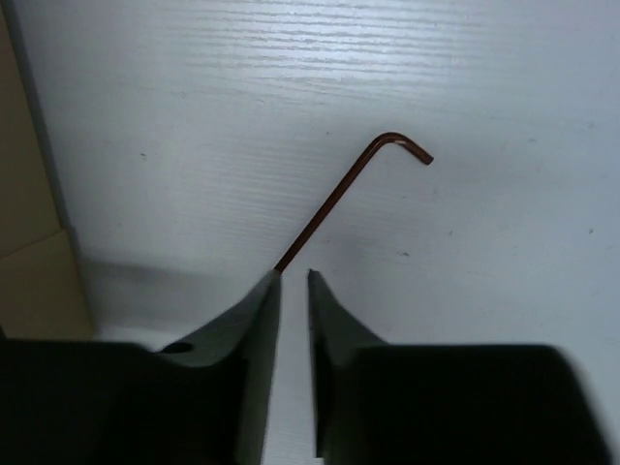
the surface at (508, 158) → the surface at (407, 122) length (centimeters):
6.2
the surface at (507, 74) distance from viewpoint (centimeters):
20.4
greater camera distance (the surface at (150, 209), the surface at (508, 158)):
surface at (150, 209)
